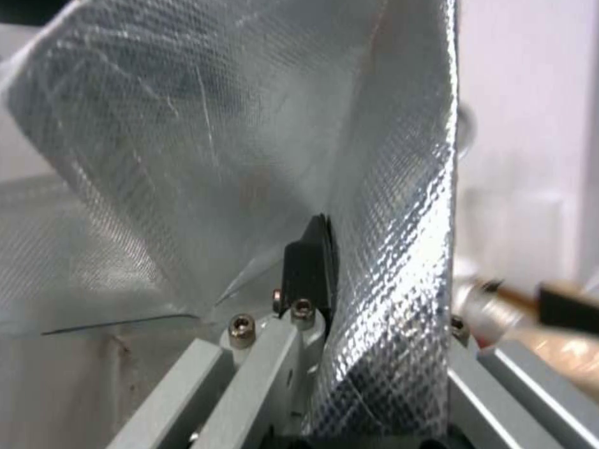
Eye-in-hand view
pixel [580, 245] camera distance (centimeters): 77.7
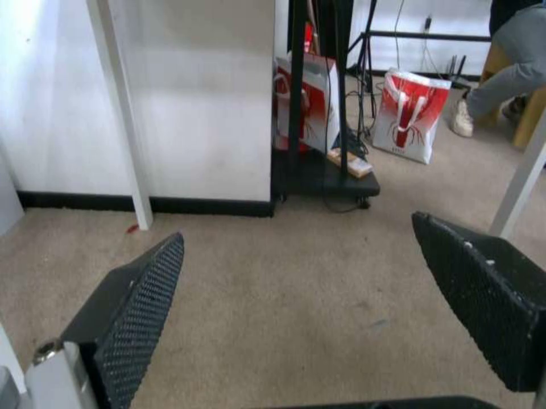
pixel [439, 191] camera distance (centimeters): 122.1
